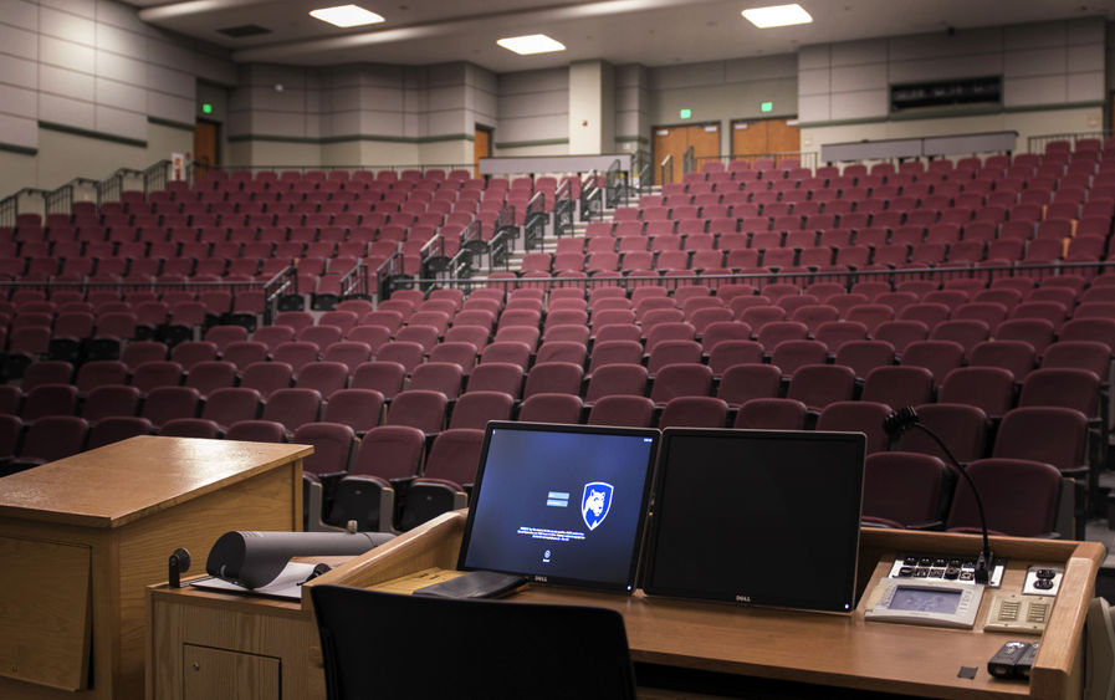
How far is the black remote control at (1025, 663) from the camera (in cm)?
135.4
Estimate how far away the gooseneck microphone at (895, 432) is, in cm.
185.9
